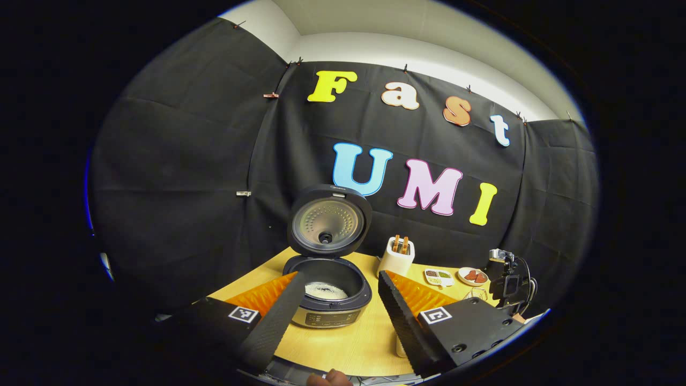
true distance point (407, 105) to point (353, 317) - 1.151 metres.
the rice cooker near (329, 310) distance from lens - 0.291 metres.
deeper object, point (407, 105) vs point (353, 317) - Point (407, 105).
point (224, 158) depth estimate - 0.737 metres.
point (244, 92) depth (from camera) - 0.693 metres.
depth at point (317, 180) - 0.991 metres.
